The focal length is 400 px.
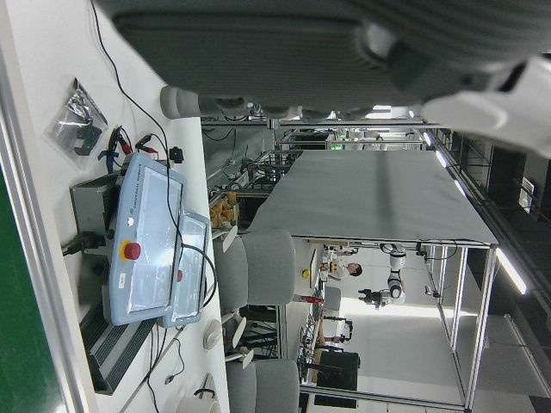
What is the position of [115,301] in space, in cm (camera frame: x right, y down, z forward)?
(-26.6, 16.0, 65.6)

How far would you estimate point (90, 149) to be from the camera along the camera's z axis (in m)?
0.713

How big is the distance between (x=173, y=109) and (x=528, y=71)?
94.8 cm

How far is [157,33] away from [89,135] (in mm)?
703

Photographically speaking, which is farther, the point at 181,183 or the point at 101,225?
the point at 181,183

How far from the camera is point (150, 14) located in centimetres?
7.6

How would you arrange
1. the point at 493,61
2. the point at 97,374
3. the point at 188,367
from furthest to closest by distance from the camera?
the point at 188,367
the point at 97,374
the point at 493,61

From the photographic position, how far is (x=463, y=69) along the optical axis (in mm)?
72

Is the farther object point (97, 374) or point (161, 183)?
point (161, 183)

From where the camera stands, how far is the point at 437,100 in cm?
9.4

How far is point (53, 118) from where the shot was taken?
633 mm

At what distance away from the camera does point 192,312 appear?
0.952 meters

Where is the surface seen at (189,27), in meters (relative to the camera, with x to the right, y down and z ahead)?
(-0.016, -0.034, 0.075)

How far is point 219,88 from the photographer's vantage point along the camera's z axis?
0.091 meters

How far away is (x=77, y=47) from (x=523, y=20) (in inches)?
29.80

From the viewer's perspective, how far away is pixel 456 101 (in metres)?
0.093

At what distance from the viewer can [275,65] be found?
0.267 ft

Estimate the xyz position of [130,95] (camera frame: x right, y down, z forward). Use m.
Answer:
(-0.305, -0.229, 0.830)

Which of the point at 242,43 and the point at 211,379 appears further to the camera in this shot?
the point at 211,379

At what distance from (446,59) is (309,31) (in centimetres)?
2.5

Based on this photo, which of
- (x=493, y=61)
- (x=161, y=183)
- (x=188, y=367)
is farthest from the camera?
(x=188, y=367)

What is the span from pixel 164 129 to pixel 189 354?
63.1cm
